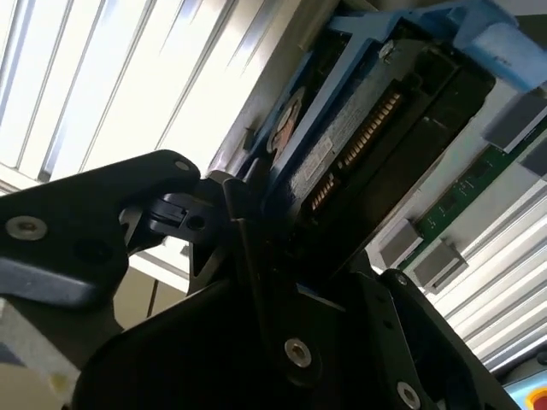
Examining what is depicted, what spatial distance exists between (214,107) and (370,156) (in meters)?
0.16

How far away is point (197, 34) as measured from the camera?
0.20 metres

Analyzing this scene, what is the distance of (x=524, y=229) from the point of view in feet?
0.88

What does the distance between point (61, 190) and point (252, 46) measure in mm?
161

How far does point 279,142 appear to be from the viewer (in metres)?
0.15

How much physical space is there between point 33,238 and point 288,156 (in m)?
0.08

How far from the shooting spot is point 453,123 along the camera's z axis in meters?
0.08

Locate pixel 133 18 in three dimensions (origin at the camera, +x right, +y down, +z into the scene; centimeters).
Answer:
(-8.2, -11.0, 19.8)

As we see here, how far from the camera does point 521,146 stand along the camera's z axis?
205mm

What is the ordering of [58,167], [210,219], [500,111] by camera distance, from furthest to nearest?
[58,167] > [500,111] > [210,219]

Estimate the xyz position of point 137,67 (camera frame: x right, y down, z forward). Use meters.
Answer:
(-0.085, -0.087, 0.211)

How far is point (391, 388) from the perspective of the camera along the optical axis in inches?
2.58

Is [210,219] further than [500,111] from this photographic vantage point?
No

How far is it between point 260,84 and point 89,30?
107 mm

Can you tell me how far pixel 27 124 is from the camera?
0.23 m

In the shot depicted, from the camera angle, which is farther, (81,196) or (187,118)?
(187,118)

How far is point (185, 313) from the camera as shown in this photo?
0.07 meters

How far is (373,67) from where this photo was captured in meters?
0.10

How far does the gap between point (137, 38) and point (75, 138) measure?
85mm

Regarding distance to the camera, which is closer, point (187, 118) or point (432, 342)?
point (432, 342)

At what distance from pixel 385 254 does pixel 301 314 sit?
19.6 cm

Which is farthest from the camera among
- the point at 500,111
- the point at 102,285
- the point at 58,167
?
the point at 58,167

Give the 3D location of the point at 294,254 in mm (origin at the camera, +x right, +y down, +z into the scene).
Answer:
(7, 15, 104)
